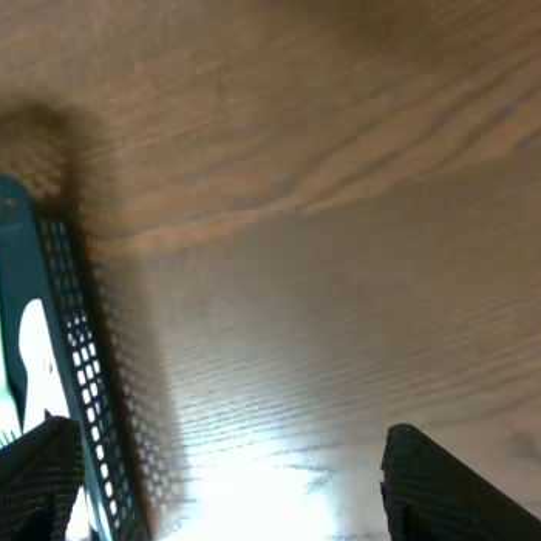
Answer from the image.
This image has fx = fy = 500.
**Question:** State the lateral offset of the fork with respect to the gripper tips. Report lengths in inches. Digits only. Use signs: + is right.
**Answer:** -6.6

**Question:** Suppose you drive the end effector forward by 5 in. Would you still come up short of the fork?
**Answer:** yep

